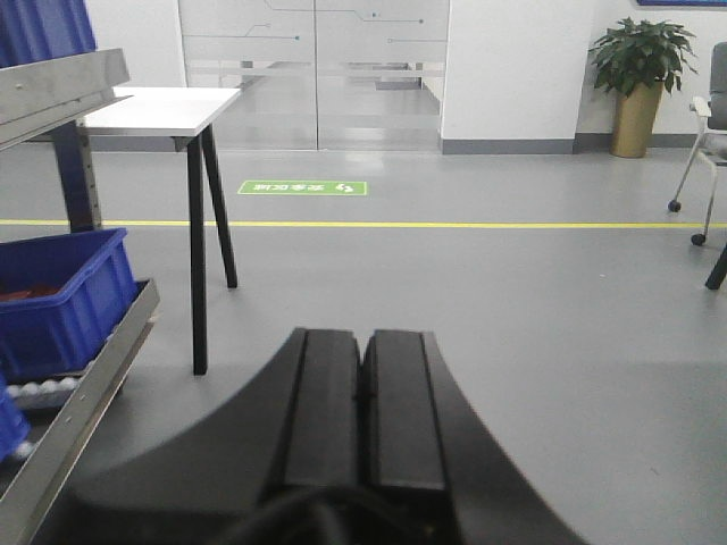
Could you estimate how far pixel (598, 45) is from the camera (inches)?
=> 161.0 in
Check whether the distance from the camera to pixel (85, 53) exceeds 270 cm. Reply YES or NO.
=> NO
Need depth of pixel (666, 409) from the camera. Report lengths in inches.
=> 60.3 in
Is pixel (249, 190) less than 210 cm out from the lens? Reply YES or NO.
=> NO
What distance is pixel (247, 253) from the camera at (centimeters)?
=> 254.7 cm
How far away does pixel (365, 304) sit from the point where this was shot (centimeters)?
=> 207.0 cm
